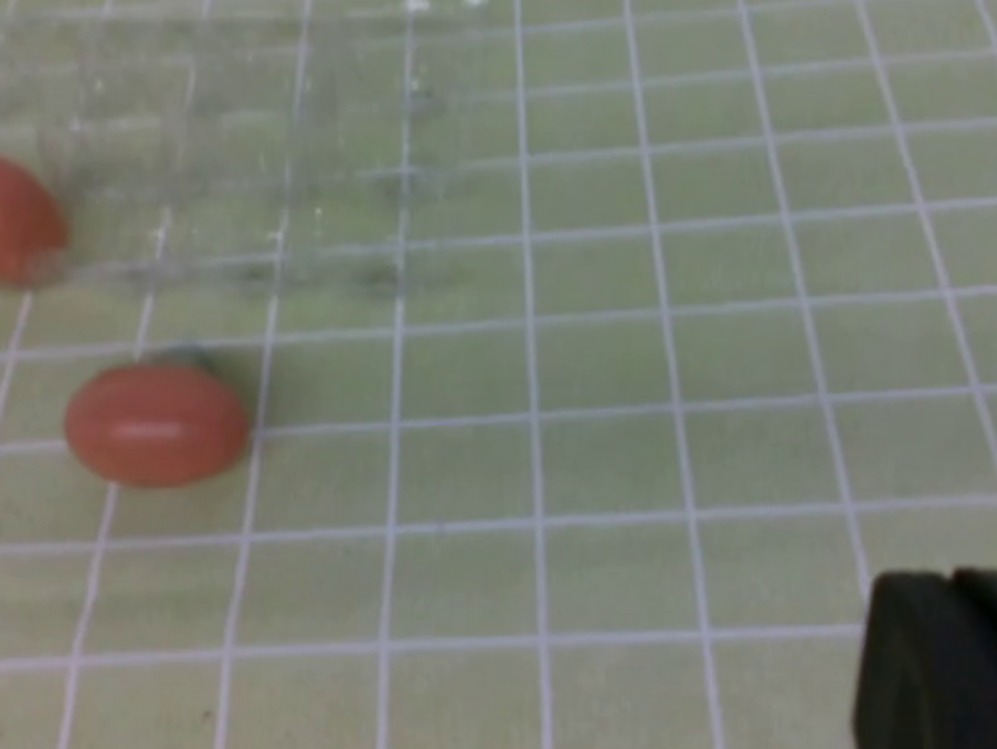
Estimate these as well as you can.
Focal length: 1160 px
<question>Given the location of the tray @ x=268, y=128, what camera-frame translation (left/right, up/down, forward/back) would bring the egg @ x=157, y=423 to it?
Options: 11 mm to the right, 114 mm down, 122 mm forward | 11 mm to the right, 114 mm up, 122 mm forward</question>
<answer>11 mm to the right, 114 mm up, 122 mm forward</answer>
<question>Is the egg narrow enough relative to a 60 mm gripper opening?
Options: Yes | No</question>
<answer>Yes</answer>
